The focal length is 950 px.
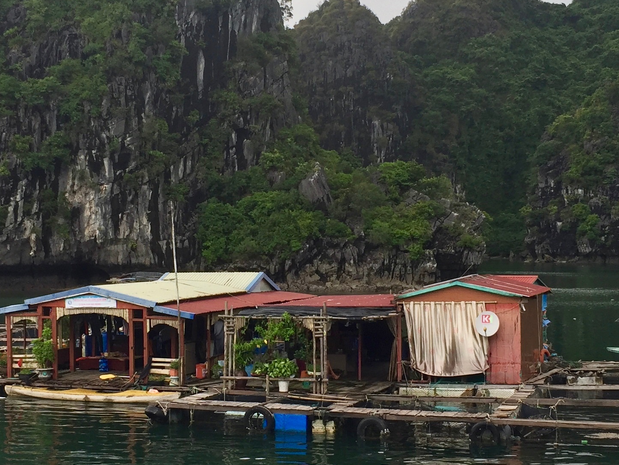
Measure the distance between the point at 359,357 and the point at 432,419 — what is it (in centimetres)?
693

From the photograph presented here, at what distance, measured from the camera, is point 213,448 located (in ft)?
77.8

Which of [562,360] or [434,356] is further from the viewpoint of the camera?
[562,360]

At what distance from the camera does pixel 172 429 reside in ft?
85.0

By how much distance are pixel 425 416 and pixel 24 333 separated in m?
17.5

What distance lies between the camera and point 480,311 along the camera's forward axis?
1099 inches

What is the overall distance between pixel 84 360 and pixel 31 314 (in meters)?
2.64

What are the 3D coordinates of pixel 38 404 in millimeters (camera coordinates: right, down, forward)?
(-8610, 5489, 29634)

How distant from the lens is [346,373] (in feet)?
103

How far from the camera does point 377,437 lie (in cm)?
2405

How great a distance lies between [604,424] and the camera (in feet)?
76.2

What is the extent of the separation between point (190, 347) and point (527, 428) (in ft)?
38.4

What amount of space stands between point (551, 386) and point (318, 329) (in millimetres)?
7058

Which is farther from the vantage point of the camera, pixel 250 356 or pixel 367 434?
pixel 250 356

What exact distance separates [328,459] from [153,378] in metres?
9.50

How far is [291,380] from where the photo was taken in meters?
28.2

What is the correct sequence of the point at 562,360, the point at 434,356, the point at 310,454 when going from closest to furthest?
the point at 310,454
the point at 434,356
the point at 562,360

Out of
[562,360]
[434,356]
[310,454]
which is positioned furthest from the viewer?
[562,360]

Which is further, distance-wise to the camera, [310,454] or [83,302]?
[83,302]

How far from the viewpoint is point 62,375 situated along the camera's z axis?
32.5 metres

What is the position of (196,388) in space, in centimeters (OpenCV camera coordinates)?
(-349, 480, 2887)

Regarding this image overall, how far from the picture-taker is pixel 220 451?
921 inches

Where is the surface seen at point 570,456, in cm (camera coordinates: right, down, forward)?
(616, 531, 2256)
